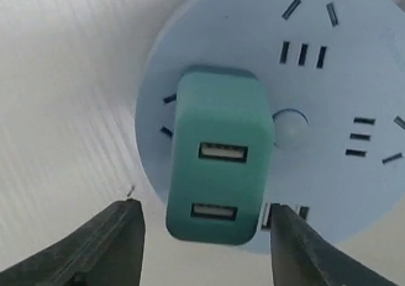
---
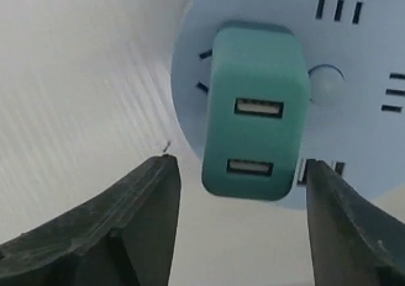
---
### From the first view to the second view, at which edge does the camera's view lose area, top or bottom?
top

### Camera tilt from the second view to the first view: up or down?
up

